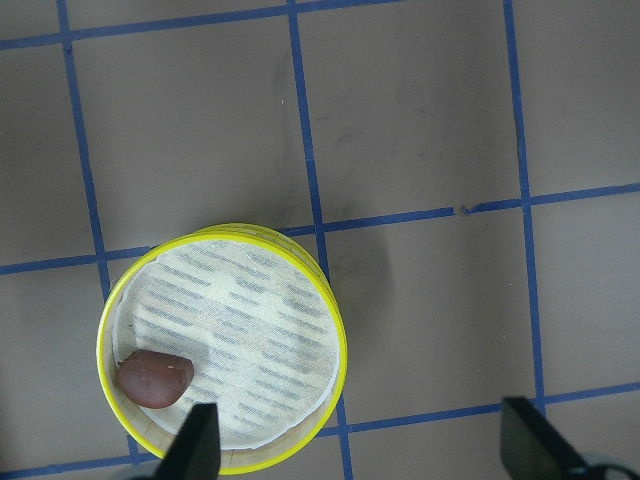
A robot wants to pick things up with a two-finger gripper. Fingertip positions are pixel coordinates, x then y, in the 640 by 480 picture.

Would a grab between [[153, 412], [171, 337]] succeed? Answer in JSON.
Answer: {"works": true}

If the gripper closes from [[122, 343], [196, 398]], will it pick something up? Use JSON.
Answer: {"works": true}

